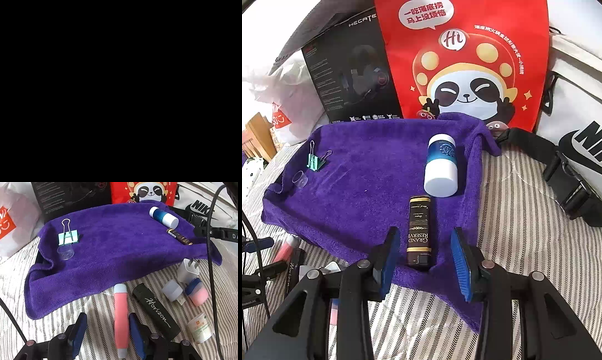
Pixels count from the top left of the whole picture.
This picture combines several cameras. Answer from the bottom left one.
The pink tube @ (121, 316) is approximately 1.5 cm in width.
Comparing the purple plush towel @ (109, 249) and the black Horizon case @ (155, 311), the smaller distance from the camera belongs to the black Horizon case.
